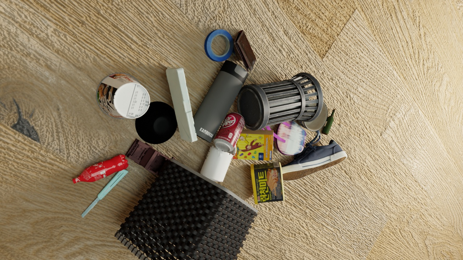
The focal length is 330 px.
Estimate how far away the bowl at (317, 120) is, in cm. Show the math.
Edges: (299, 124), (326, 104)
Real size ≈ 11.9 cm
Apparent size = √((326 - 299)² + (124 - 104)²) = 34 px
Distance = focal length · real size / apparent size = 330 · 11.9 / 34 = 115.5 cm
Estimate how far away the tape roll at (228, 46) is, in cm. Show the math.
Edges: (218, 29), (218, 61)
Real size ≈ 9.7 cm
Apparent size = 61 - 29 = 32 px
Distance = focal length · real size / apparent size = 330 · 9.7 / 32 = 100.0 cm
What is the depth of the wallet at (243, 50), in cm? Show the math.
Edges: (237, 34), (252, 69)
Real size ≈ 11.4 cm
Apparent size = √((252 - 237)² + (69 - 34)²) = 38 px
Distance = focal length · real size / apparent size = 330 · 11.4 / 38 = 99.0 cm
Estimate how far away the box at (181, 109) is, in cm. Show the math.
Edges: (173, 68), (190, 142)
Real size ≈ 20.6 cm
Apparent size = √((190 - 173)² + (142 - 68)²) = 76 px
Distance = focal length · real size / apparent size = 330 · 20.6 / 76 = 89.4 cm
